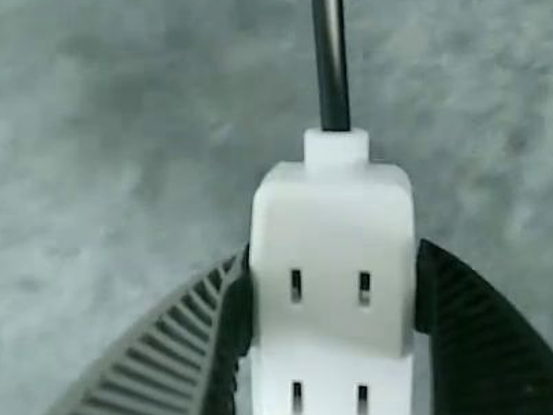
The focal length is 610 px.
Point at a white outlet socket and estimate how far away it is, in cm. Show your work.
Pixel: (330, 244)
Endpoints: (253, 284), (415, 284)
Span in the image = 415 − 253 = 162 px
Actual span ≈ 3.0 cm
Depth = focal length × actual span ÷ span in the image = 610 × 3.0 ÷ 162 = 11.3 cm
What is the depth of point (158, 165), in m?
0.152
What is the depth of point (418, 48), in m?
0.137
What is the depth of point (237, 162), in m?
0.149
